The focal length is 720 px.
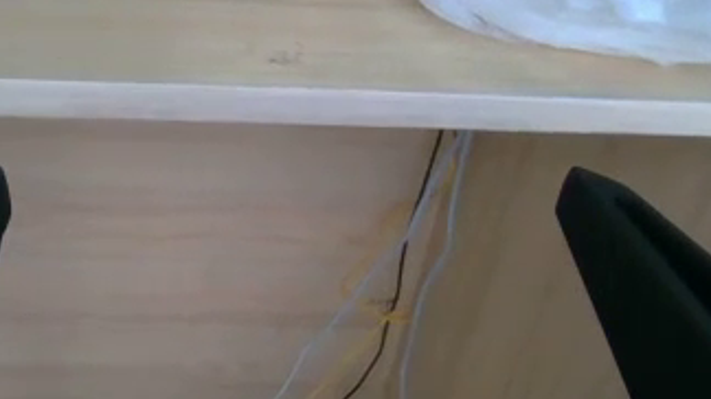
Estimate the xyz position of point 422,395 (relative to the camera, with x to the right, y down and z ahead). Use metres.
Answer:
(0.095, 0.290, 1.086)

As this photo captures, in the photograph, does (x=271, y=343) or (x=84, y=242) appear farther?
(x=271, y=343)

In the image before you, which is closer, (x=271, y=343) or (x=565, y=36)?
(x=565, y=36)

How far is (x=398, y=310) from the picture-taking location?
110.3 cm

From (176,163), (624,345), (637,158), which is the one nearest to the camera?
(624,345)

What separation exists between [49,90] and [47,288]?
30.27 inches

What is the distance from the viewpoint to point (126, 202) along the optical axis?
927mm

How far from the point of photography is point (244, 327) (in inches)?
43.51

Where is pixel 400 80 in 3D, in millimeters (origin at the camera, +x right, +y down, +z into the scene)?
(20, -57, 359)

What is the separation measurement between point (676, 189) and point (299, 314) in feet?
2.046

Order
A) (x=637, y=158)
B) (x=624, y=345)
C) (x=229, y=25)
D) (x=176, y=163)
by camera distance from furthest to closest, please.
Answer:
(x=176, y=163) > (x=637, y=158) > (x=229, y=25) > (x=624, y=345)

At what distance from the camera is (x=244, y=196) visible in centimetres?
95.8

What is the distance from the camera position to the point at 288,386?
47.00 inches

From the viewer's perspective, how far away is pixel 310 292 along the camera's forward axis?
42.52 inches

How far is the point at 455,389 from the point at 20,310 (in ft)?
2.056

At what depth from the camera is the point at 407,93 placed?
13.73 inches

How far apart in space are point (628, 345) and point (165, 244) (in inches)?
35.97

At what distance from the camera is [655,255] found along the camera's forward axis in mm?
118

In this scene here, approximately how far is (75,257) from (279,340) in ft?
1.143

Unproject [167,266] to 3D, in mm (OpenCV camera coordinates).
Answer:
(-267, 97, 1006)

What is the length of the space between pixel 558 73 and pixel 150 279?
0.758m

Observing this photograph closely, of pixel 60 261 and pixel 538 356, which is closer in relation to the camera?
pixel 538 356

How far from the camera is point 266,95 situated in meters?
0.331
